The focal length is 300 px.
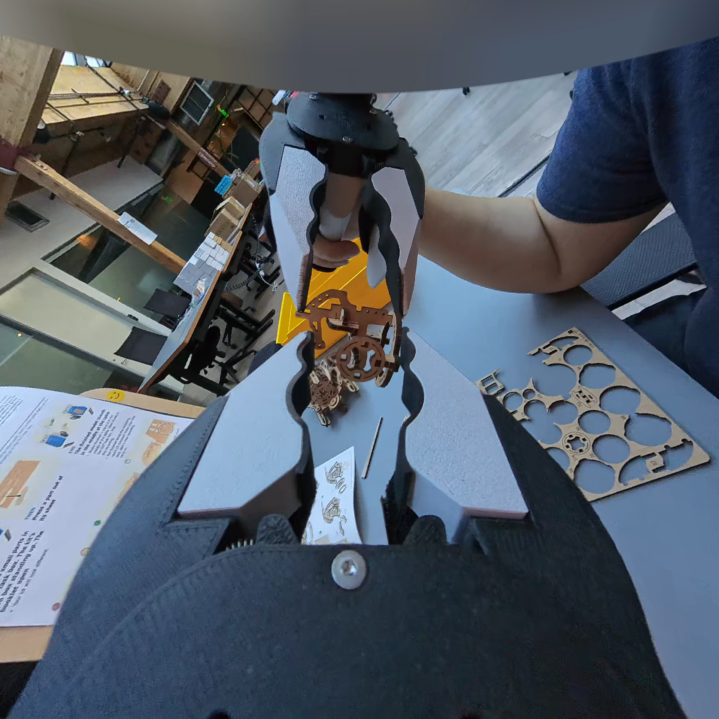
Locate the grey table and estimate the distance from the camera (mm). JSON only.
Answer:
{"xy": [506, 311], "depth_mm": 422}

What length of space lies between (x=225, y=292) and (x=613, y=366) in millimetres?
4715

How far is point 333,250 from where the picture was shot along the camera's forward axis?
0.768ft

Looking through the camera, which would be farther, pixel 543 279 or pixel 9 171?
pixel 9 171

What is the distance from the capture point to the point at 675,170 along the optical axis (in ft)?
0.679

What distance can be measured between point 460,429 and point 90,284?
249.00 inches

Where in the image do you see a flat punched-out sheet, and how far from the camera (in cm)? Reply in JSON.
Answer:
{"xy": [595, 420], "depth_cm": 28.9}

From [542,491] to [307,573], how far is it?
52mm

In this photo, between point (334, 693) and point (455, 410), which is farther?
point (455, 410)

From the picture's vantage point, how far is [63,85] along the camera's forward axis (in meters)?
4.656

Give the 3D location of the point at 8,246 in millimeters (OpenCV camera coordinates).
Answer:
(-4722, -1517, 4053)

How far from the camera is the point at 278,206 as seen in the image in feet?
0.511

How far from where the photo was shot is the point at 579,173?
10.36 inches

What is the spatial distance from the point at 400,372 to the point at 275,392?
41.9cm

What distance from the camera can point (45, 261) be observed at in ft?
14.093

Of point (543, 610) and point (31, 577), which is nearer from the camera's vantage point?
point (543, 610)

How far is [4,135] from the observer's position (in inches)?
127.61

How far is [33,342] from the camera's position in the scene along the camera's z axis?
12.294 feet

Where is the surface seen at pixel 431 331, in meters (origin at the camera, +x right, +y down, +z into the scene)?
(0.121, -0.047, 0.503)
